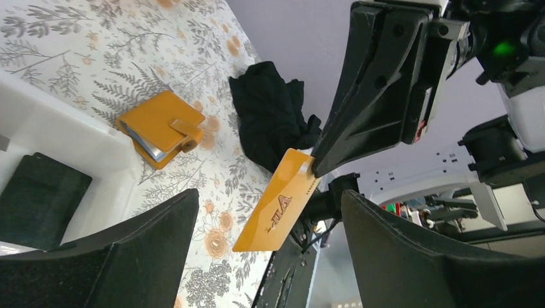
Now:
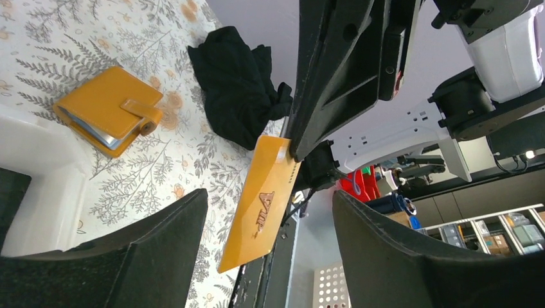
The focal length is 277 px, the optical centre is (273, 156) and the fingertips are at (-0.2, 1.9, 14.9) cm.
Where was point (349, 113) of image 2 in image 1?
[371, 147]
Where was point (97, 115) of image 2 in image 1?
[149, 130]
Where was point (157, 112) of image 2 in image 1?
[199, 132]
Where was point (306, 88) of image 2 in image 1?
[336, 119]
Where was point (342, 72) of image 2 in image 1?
[368, 112]
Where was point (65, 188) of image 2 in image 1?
[118, 191]
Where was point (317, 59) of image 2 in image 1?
[350, 98]
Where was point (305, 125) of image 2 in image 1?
[329, 148]
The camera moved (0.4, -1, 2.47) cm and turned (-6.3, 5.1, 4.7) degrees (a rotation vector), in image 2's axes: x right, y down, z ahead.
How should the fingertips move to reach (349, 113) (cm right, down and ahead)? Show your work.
Match in image 1: (371, 147)
Lens distortion: small
With the camera's turn undone = (371, 147) rotated by (6.3, -5.1, -4.7) degrees = (343, 110)
Shift in x = 343 - 349 = -6 px, too small to triangulate
Depth ≈ 19.2 cm
Right of the camera = (x - centre x) · depth / focal length = (349 - 273) · 19.2 / 277 = 5.3 cm
Down from the camera = (y - centre y) · depth / focal length = (113 - 156) · 19.2 / 277 = -3.0 cm
From the fingertips = (right, down, depth) - fingertips = (5.3, -3.0, 19.2) - (-0.2, 1.9, 14.9) = (5.5, -4.9, 4.3) cm
Would the fingertips close on that exact spot? no
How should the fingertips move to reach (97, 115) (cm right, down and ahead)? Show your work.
Match in image 1: (149, 130)
Lens distortion: small, but there's too little parallax to triangulate reliably
Depth ≈ 29.2 cm
Right of the camera ≈ -18.8 cm
Down from the camera ≈ -4.4 cm
From the fingertips = (right, down, depth) - fingertips = (-18.8, -4.4, 29.2) - (-0.2, 1.9, 14.9) = (-18.6, -6.3, 14.3) cm
Would the fingertips close on that exact spot? no
